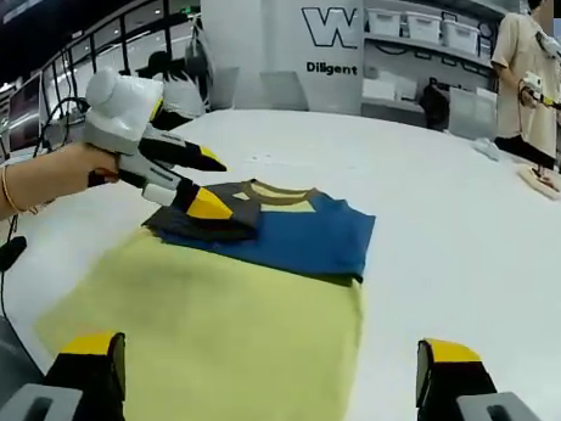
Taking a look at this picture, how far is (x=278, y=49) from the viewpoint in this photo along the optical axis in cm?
232.5

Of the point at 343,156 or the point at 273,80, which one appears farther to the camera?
the point at 273,80

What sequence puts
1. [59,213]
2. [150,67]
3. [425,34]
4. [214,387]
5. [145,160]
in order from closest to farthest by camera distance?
[214,387] < [145,160] < [59,213] < [425,34] < [150,67]

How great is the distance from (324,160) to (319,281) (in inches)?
14.68

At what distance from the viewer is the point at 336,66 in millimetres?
2303

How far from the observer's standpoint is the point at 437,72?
1.97 metres

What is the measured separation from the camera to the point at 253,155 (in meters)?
0.63

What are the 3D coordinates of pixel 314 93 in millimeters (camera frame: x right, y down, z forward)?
(371, -1240, 2500)

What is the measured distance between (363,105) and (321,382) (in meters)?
2.08

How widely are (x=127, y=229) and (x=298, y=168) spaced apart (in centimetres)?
36.8

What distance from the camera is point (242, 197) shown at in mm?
442

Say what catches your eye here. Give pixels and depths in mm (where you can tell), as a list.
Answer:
- person [517,63]
- folded garment [286,233]: 359 mm
- white table [495,247]
- yellow template [226,332]: 231 mm

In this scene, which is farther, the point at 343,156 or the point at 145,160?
the point at 343,156

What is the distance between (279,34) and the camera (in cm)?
223.7

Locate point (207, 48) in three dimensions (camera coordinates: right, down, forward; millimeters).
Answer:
(-711, -1670, 2162)

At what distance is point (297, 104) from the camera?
210.0cm

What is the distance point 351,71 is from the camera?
228.6 centimetres

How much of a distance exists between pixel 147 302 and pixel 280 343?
0.16 m
